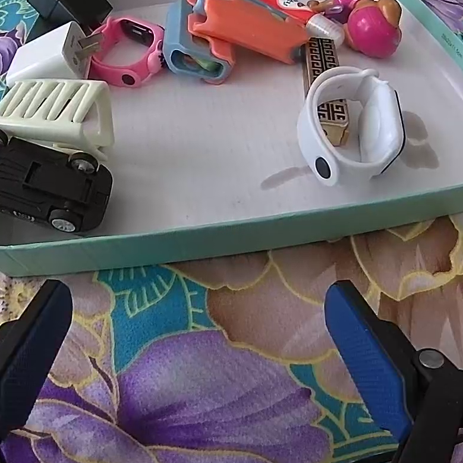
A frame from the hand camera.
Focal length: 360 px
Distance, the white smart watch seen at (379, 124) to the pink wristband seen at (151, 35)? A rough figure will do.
The distance is about 0.15 m.
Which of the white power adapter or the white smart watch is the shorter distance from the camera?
That's the white smart watch.
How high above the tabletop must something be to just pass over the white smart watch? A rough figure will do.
Its top is 0.03 m up.
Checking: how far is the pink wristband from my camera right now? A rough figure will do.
It's about 0.22 m away.
